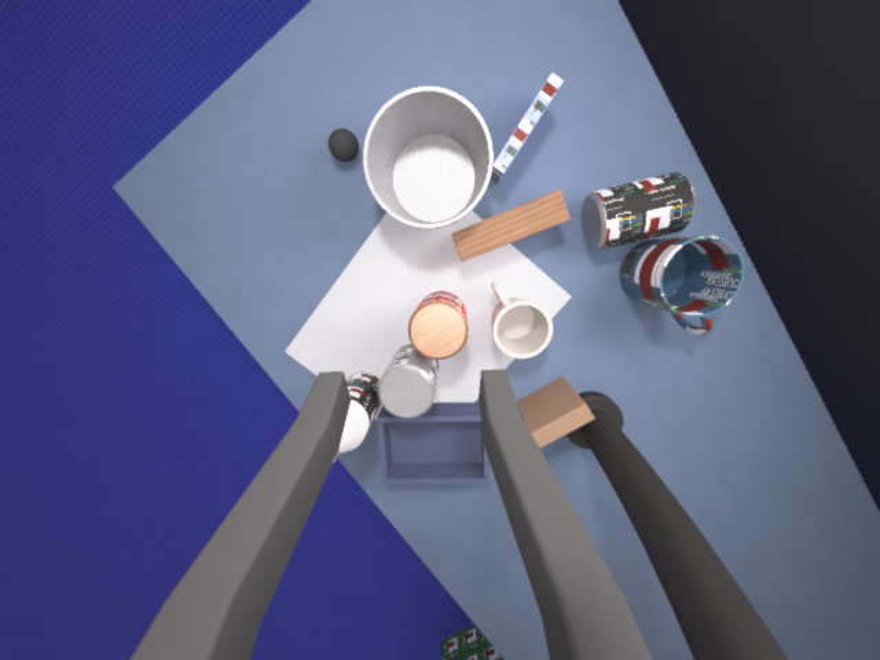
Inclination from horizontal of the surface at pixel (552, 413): 89°
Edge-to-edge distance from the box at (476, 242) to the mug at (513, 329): 41 mm
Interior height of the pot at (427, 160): 101 mm
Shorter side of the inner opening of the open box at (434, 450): 96 mm
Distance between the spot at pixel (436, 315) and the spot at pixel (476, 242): 111 mm
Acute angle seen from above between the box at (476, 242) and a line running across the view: 21°
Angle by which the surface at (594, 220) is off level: 89°
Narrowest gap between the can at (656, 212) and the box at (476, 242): 32 mm
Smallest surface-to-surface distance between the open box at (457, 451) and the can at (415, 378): 27 mm
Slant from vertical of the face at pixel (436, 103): 3°
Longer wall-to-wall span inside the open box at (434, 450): 150 mm
